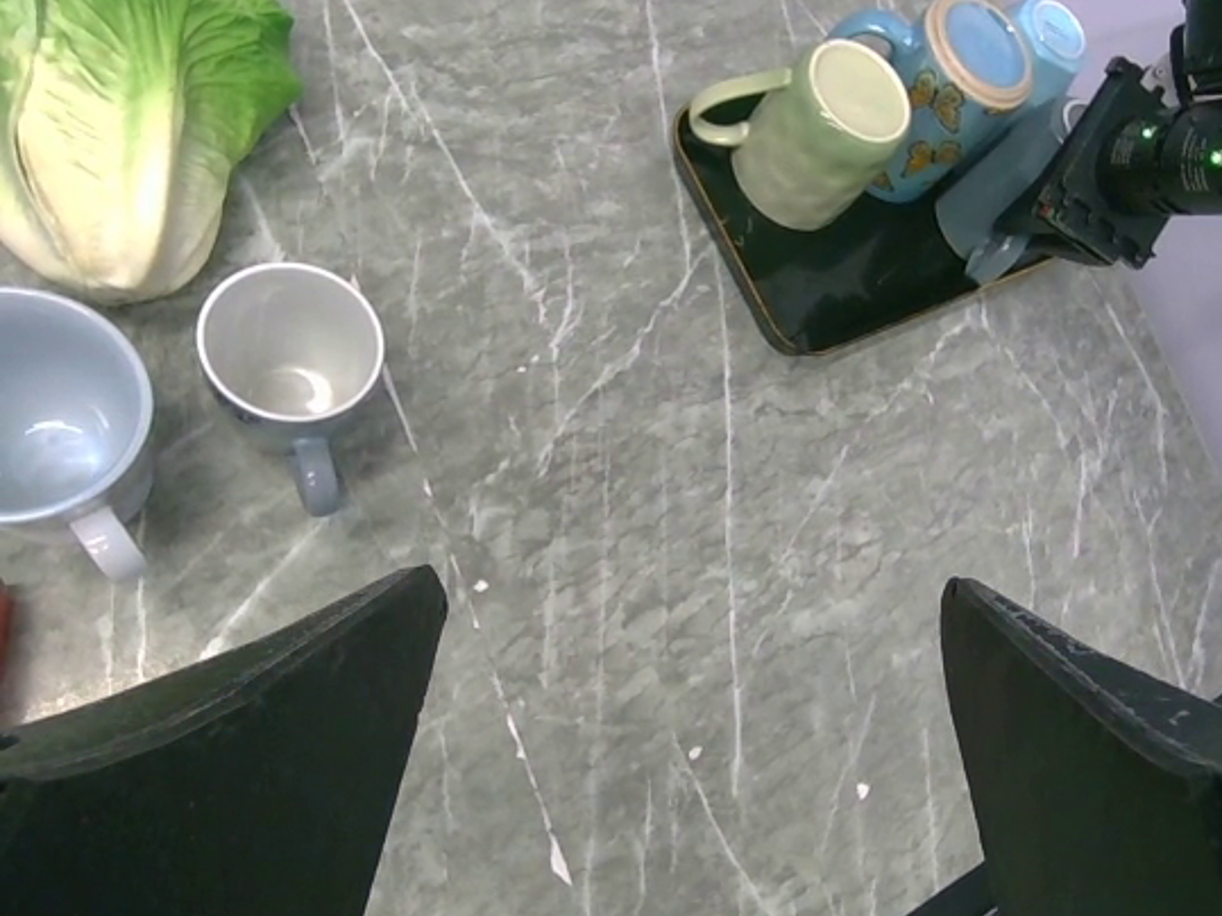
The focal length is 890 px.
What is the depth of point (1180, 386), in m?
0.78
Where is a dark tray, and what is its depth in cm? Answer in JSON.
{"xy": [824, 289], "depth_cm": 59.1}
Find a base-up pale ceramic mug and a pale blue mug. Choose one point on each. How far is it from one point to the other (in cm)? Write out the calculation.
Base-up pale ceramic mug: at (828, 123), depth ~ 51.1 cm
Pale blue mug: at (964, 62), depth ~ 53.7 cm
Gap across the image ~ 9.9 cm
Depth gap = 53.7 - 51.1 = 2.6 cm
Distance = sqrt(gap across the image**2 + depth gap**2) = sqrt(9.9**2 + 2.6**2) = 10.2 cm
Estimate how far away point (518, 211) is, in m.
0.51
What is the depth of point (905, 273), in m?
0.63
